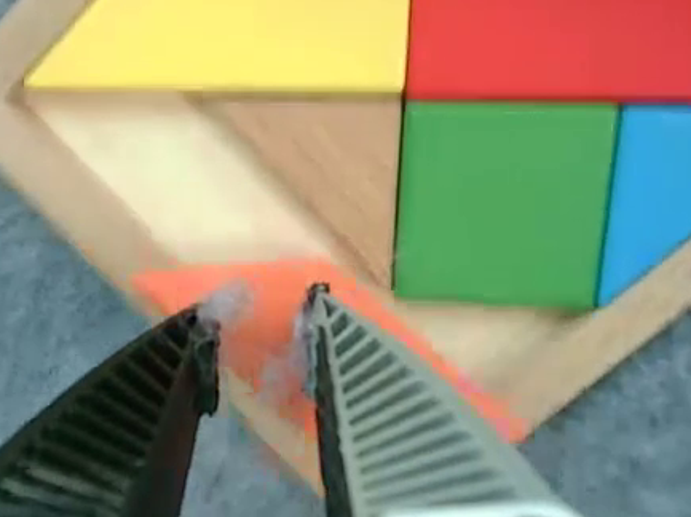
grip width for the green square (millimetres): 34
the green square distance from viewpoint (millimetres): 122
